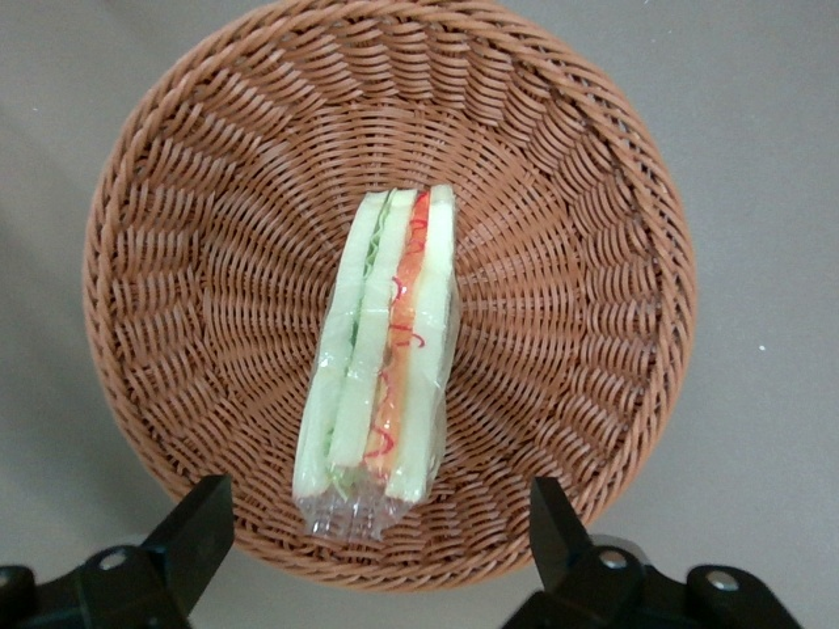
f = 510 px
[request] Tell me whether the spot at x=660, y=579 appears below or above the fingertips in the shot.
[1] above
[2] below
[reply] 2
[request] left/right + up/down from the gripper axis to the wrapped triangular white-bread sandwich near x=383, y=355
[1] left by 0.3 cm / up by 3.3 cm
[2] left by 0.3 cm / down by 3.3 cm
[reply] 1
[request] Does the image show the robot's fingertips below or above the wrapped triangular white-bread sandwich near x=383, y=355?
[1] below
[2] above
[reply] 1
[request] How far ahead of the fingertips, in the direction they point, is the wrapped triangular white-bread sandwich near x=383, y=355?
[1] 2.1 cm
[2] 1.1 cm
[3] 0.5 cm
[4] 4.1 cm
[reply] 4
